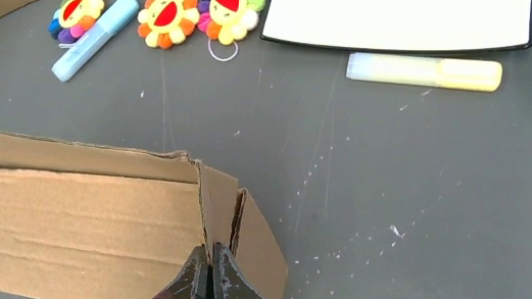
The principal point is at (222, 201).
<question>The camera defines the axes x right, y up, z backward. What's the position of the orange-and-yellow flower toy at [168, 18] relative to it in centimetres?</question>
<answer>-5.4, 18.3, -40.0</answer>
